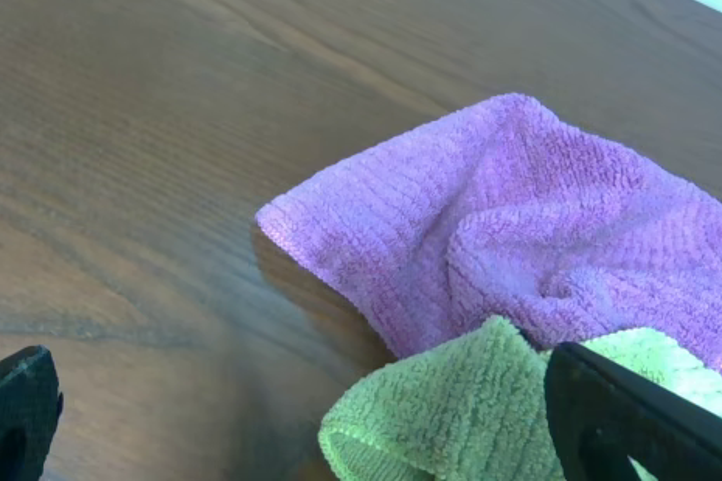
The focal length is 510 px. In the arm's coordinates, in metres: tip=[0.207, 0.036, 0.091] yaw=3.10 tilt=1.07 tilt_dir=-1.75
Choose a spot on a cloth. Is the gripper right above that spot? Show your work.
Cloth: at (503, 216)
Spot straight below the gripper: (222, 464)
Gap right in the picture ≈ 0.108 m
Gap up in the picture ≈ 0.096 m
Picture right, in the arm's axes = (cos(yaw), sin(yaw)) = (cos(3.10), sin(3.10)) = (-0.999, 0.042)
Picture up, in the arm's axes = (-sin(yaw), cos(yaw)) = (-0.042, -0.999)
Move = gap right · picture right + gap up · picture up = 0.108 · (-0.999, 0.042) + 0.096 · (-0.042, -0.999) = (-0.112, -0.091) m
Target = tip + move = (0.207, 0.036) + (-0.112, -0.091) = (0.095, -0.055) m
Length of the move = √((-0.112)² + (-0.091)²) = 0.144 m
Lined up (within 0.02 m)? 0.144 ≥ 0.02, so no
